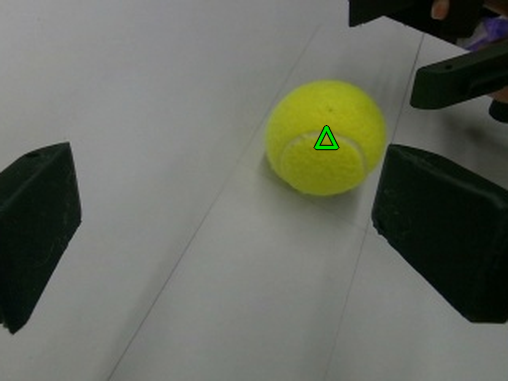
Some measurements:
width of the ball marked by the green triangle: 6.4 cm
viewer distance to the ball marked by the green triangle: 17.5 cm
